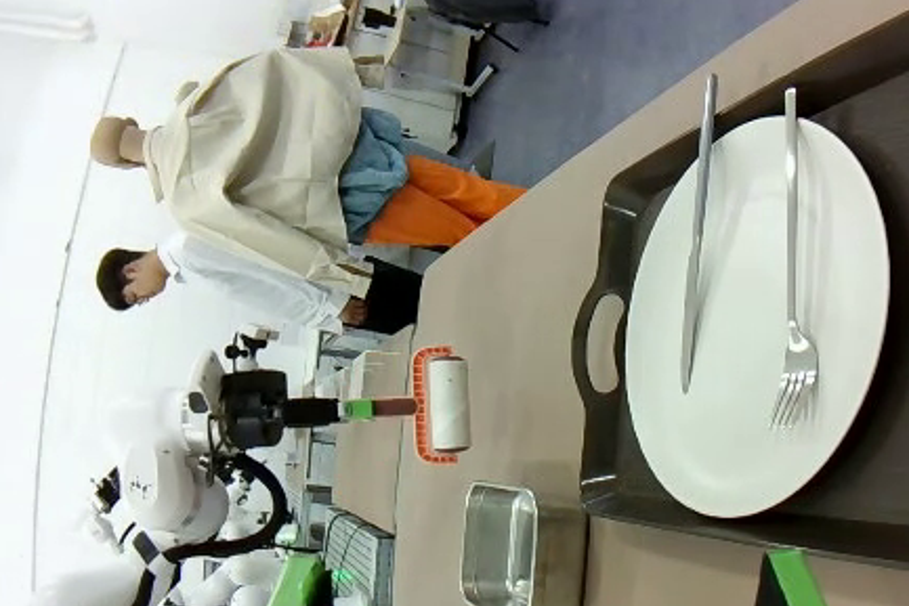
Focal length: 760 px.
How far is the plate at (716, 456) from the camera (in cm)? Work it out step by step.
Actual size ~ 21.0 cm
Edges: (715, 514), (784, 190)
Apparent size = sqrt((784 - 715)**2 + (514 - 190)**2) = 331 px
Depth = focal length * actual size / apparent size = 760 * 21.0 / 331 = 48.2 cm
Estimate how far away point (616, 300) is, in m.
0.674
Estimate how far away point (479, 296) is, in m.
1.027
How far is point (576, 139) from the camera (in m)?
2.802
